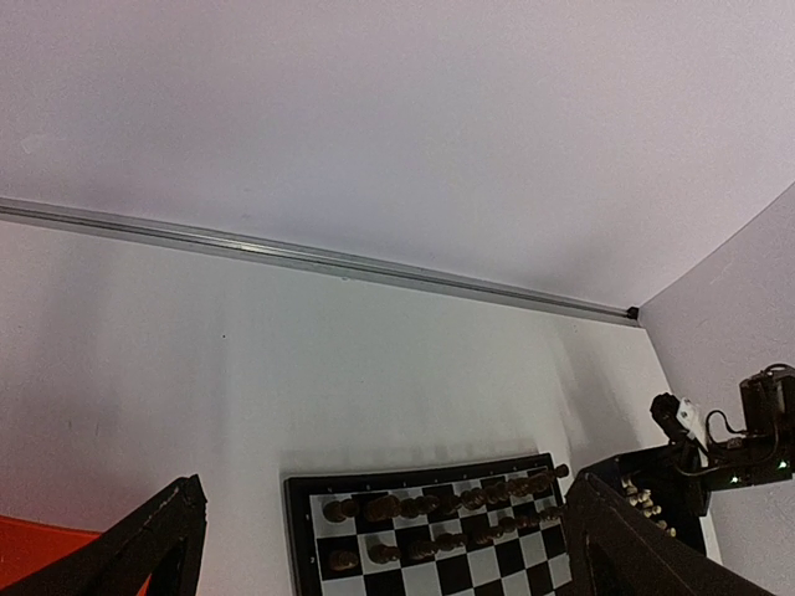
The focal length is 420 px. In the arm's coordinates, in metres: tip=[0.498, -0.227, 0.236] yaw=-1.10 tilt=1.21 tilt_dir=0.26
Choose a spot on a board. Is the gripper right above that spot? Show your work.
Board: at (526, 564)
Spot straight below the gripper: (229, 549)
Error right in the picture ≈ 0.256 m
Error up in the picture ≈ -0.004 m
Picture right, in the arm's axes = (cos(yaw), sin(yaw)) = (cos(-1.10), sin(-1.10)) = (0.454, -0.891)
Picture up, in the arm's axes = (-sin(yaw), cos(yaw)) = (0.891, 0.454)
Move = error right × picture right + error up × picture up = 0.256 × (0.454, -0.891) + (-0.004) × (0.891, 0.454) = (0.113, -0.230) m
New position = tip + move = (0.498, -0.227) + (0.113, -0.230) = (0.611, -0.457) m
Distance to move = √(0.113² + (-0.230)²) = 0.256 m
Lined up (within 0.02 m)? 0.256 ≥ 0.02, so no
